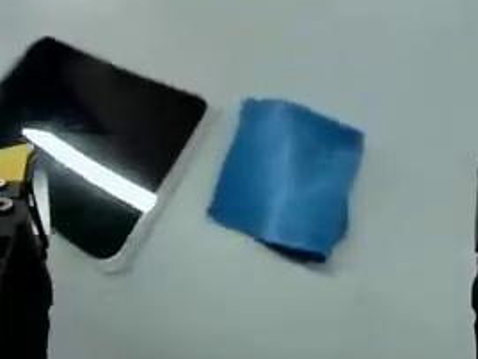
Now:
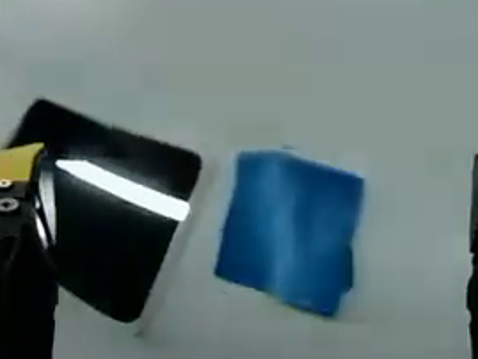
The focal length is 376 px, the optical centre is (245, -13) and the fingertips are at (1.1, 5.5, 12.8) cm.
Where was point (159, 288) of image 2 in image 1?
[146, 223]
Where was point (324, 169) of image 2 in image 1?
[327, 120]
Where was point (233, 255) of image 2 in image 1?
[228, 197]
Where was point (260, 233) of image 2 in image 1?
[257, 176]
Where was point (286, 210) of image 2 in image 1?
[286, 153]
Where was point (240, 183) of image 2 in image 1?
[243, 127]
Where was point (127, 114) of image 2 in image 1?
[134, 59]
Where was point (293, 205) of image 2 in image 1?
[293, 150]
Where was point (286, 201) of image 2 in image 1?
[287, 145]
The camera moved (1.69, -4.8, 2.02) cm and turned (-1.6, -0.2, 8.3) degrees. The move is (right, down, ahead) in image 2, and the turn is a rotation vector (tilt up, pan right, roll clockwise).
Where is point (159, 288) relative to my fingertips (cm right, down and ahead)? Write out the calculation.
Same point in image 1: (146, 223)
Lens distortion: too large to triangulate
Estimated depth ≈ 19.8 cm
Right of the camera ≈ -6.1 cm
Down from the camera ≈ 21.5 cm
From the fingertips = (right, down, depth) - fingertips = (-6.1, 21.5, 19.8) - (1.1, 5.5, 12.8) = (-7.2, 16.0, 7.0) cm
Between the fingers? no
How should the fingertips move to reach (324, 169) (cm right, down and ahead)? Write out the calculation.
Same point in image 1: (327, 120)
Lens distortion: too large to triangulate
Estimated depth ≈ 23.8 cm
Right of the camera ≈ 5.6 cm
Down from the camera ≈ 12.9 cm
From the fingertips = (right, down, depth) - fingertips = (5.6, 12.9, 23.8) - (1.1, 5.5, 12.8) = (4.5, 7.4, 11.0) cm
Between the fingers? no
